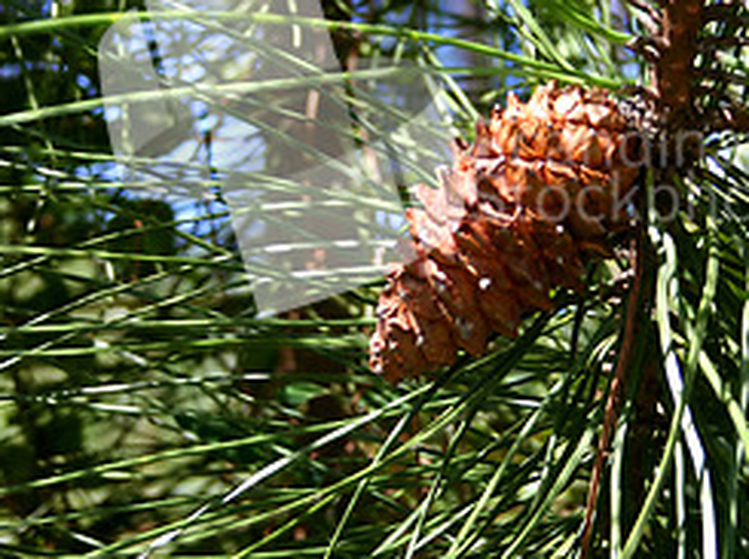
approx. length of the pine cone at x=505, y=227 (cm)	10.0
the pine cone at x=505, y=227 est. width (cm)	4.9
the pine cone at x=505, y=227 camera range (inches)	26.6
